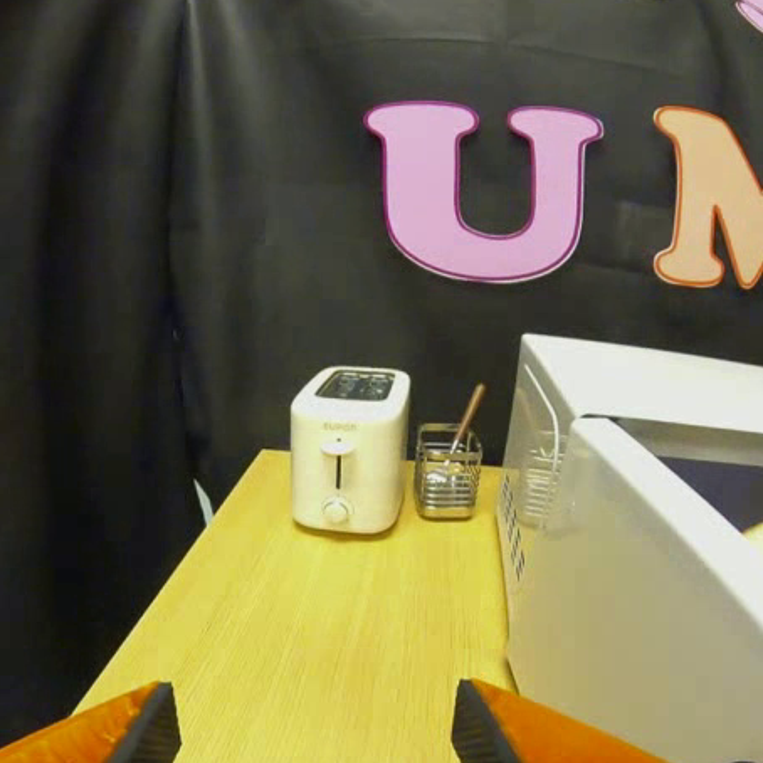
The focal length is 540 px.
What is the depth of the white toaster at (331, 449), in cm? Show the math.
True size: about 12.1 cm
Endpoints: (290, 447), (406, 454)
Size in pixels = sqrt((406 - 290)^2 + (454 - 447)^2) = 116 px
Distance from the camera = focal length * true size / size in pixels = 540 * 12.1 / 116 = 56.3 cm
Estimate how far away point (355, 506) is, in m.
0.567
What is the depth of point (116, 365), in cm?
66.6
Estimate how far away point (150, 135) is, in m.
0.587
